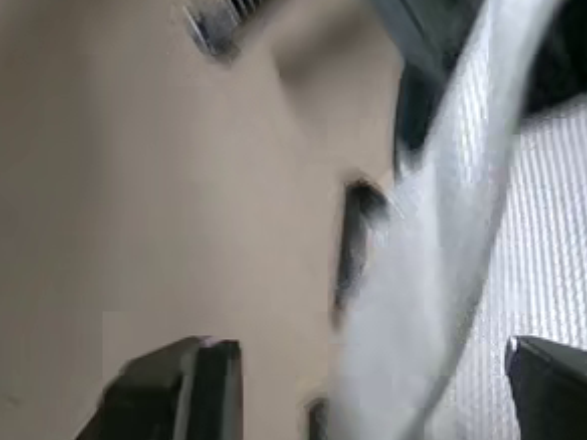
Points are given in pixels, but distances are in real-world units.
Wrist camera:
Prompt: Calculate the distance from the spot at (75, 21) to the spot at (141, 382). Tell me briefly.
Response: I get 244 mm.

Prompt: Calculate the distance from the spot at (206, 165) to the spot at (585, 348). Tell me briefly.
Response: I get 165 mm.

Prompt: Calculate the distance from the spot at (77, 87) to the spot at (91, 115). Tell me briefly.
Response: I get 15 mm.

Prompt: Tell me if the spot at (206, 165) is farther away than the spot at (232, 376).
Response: Yes

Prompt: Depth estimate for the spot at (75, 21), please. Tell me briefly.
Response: I'd estimate 293 mm.

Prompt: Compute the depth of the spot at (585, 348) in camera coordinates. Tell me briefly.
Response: 93 mm, roughly.

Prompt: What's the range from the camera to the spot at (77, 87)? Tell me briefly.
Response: Depth: 283 mm.

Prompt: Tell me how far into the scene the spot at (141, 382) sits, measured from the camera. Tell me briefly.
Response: Somewhere near 75 mm.

